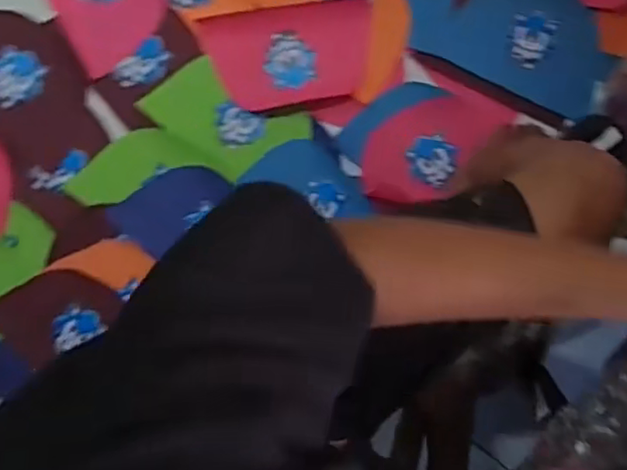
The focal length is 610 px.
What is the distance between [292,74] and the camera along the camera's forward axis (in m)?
1.106

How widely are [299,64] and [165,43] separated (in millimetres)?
238

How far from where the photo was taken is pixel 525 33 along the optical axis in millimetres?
1045

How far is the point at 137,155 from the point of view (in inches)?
45.43

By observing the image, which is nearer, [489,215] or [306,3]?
[489,215]

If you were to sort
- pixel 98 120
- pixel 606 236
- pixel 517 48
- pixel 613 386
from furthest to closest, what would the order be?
pixel 98 120
pixel 517 48
pixel 606 236
pixel 613 386

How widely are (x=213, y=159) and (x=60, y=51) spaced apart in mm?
323

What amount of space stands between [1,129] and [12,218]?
0.156 meters

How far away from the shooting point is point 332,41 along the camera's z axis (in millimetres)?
1099

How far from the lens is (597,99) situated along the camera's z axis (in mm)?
991

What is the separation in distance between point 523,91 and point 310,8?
0.406 m

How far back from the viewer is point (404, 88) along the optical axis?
43.64 inches

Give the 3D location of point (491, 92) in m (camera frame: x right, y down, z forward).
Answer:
(0.328, -0.262, 1.088)

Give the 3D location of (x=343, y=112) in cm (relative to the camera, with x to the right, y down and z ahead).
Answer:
(5.8, -21.4, 108.5)

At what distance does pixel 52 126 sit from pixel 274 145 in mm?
390

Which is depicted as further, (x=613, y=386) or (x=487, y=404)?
(x=487, y=404)

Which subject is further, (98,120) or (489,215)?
(98,120)

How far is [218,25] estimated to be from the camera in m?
1.134

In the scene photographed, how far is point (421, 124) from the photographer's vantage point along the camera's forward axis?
1.097 meters

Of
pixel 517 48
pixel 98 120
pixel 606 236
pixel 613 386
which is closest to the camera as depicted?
pixel 613 386

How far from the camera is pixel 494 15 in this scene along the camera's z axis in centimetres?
106.2

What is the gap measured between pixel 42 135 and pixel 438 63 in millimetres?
712

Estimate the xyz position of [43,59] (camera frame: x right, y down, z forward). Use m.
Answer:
(-0.459, -0.305, 1.177)
